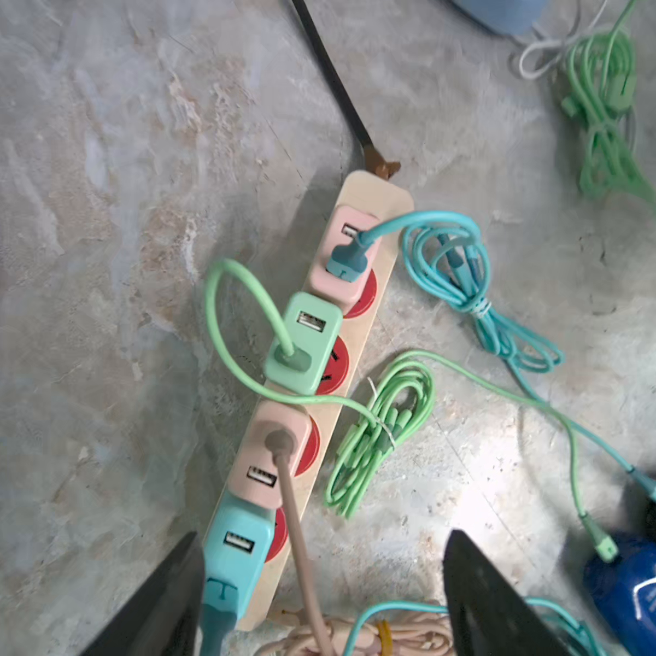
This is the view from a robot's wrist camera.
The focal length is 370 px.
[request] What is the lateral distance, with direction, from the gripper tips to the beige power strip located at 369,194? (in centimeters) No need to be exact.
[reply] 3 centimeters right.
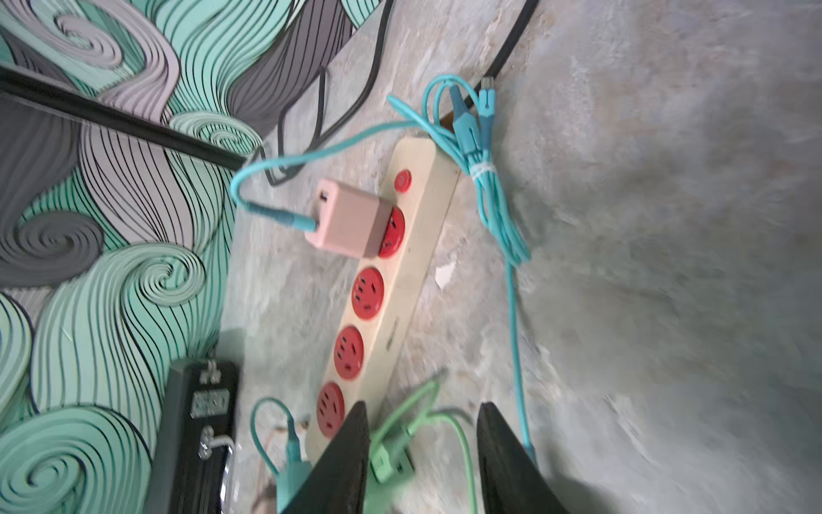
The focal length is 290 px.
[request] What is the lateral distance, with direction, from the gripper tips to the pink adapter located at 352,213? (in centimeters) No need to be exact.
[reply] 4 centimeters left.
